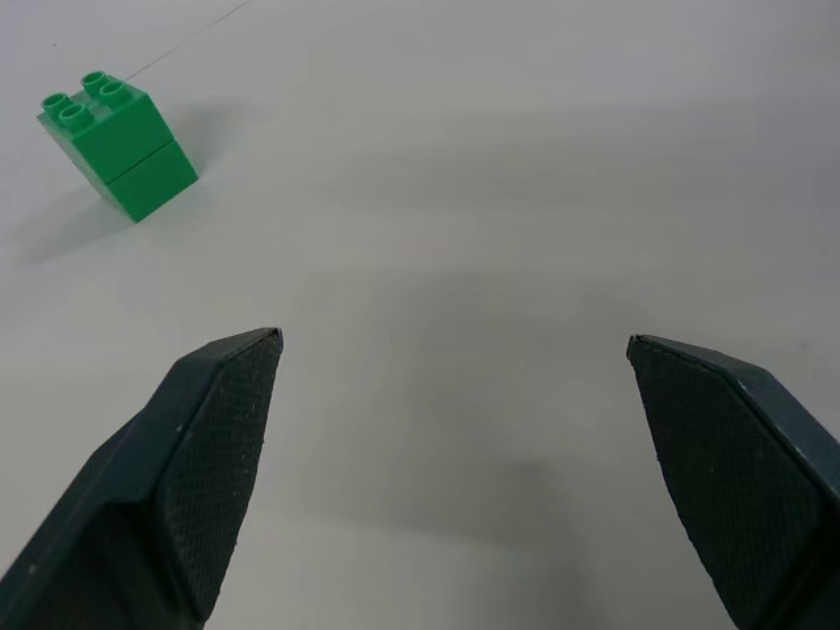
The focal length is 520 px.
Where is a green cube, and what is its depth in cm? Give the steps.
Location: (116, 143)
Opposite edges: (81, 91), (165, 202)
Size in the image = sqrt((165 - 81)^2 + (202 - 91)^2) = 139 px
Real size ≈ 5.5 cm
Depth = focal length * real size / size in the image = 520 * 5.5 / 139 = 20.6 cm
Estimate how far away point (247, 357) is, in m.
0.083
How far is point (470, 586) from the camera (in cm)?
10.2
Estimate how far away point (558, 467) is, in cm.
11.4
